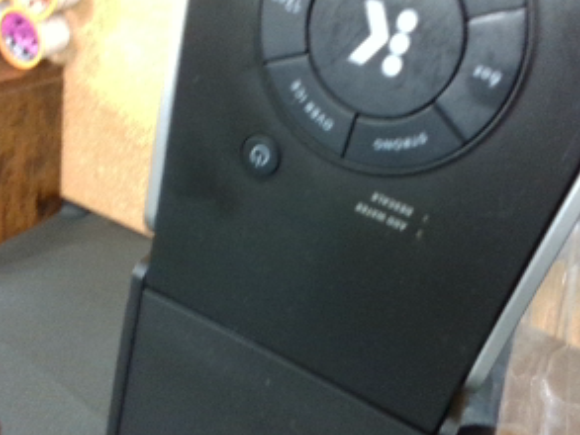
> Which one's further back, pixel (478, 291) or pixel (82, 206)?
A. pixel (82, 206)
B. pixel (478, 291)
A
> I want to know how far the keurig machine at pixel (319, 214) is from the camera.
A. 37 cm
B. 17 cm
B
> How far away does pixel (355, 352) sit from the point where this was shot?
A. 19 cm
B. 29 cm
A
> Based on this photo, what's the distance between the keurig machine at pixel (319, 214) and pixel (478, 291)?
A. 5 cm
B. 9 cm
A
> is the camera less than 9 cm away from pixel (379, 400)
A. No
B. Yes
A
